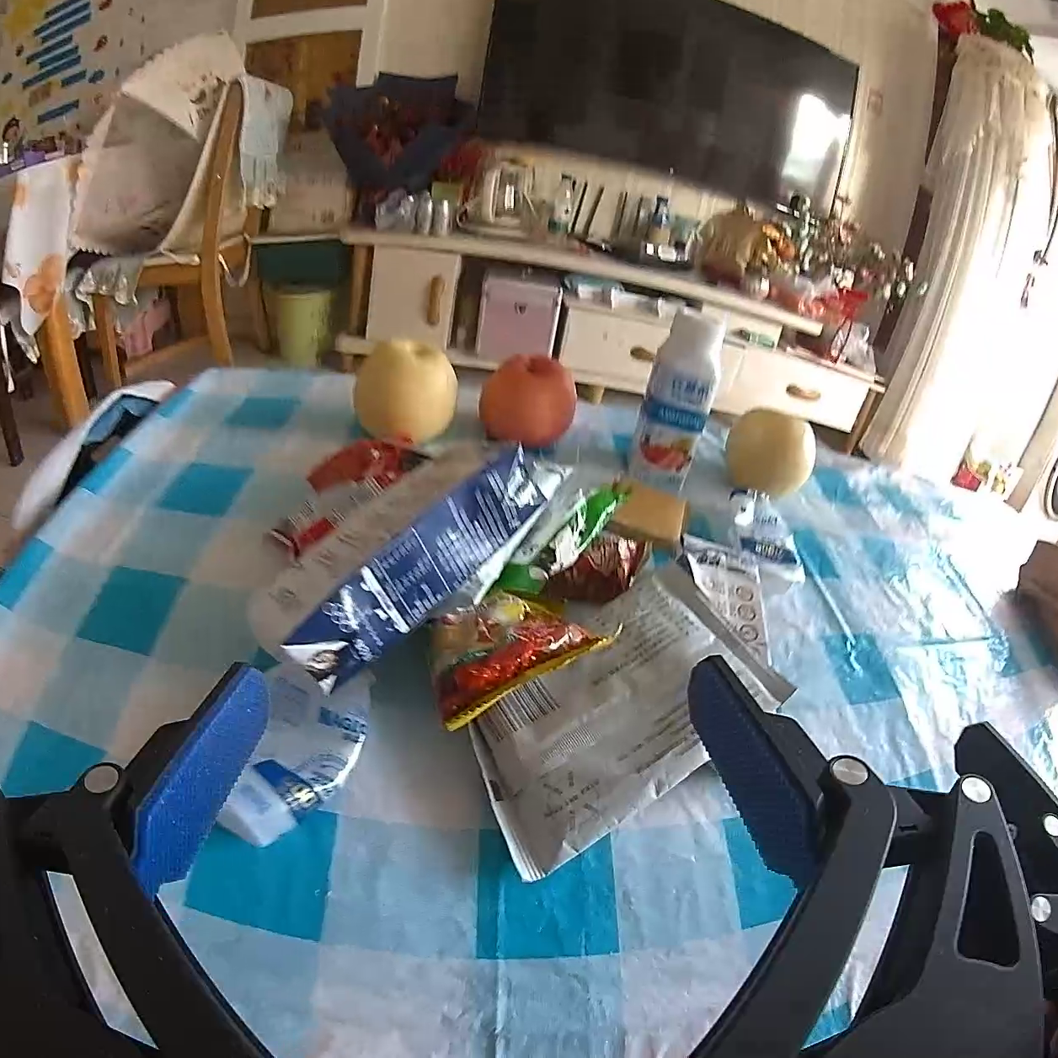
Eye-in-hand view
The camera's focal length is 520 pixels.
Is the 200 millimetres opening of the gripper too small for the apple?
no
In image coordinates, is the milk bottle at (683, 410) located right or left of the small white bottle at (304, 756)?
right
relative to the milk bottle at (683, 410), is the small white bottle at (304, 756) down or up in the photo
down
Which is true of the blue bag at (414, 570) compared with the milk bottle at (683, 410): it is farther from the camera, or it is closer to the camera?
closer
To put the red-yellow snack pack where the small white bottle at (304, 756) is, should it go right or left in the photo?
left
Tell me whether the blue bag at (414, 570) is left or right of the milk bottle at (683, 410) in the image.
left
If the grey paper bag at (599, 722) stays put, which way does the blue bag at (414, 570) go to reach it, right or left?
right
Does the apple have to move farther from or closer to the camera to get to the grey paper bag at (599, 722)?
closer
